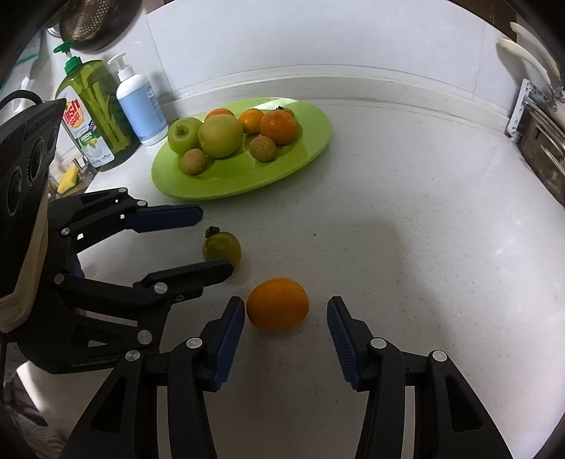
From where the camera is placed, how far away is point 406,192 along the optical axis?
17.7 cm

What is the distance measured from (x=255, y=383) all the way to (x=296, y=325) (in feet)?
0.15

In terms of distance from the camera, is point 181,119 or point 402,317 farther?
point 181,119

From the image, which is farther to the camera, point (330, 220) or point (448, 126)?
point (448, 126)

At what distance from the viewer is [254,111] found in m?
0.23

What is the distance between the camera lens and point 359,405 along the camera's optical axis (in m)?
0.10

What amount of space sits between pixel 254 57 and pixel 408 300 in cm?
38.3

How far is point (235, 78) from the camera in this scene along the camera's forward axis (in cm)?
28.6

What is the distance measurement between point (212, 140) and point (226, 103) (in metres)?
0.18

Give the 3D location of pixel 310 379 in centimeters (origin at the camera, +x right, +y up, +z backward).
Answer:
(1.5, -8.1, -10.9)

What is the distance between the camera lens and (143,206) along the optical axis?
12.9 cm

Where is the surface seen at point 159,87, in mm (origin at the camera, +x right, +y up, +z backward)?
(-237, 290, -281)

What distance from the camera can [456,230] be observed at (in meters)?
0.15

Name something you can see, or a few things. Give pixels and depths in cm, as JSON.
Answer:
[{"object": "orange", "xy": [277, 303], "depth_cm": 11.0}]

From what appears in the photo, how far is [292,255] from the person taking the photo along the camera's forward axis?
0.510 feet

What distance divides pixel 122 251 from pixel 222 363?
18.3 centimetres

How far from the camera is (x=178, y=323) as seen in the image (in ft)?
0.45

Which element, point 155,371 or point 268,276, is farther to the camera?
point 268,276
